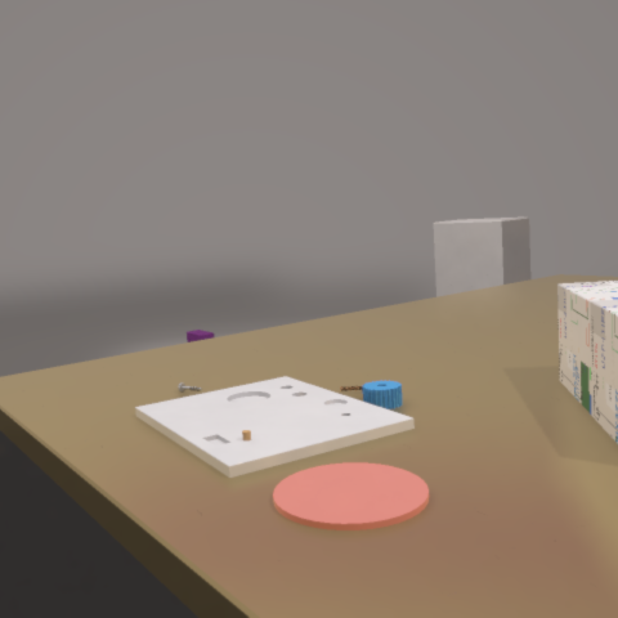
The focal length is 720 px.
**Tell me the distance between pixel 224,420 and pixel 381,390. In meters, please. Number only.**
0.138

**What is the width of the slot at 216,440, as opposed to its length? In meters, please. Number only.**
0.013

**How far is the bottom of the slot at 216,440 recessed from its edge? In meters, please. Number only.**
0.004

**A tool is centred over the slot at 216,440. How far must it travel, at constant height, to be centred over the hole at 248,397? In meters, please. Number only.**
0.122

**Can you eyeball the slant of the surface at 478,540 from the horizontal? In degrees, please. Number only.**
0

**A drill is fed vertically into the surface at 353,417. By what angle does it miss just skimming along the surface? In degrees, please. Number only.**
89

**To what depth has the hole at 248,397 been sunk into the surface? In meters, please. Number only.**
0.005

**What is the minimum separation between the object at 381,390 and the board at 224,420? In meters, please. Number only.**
0.007

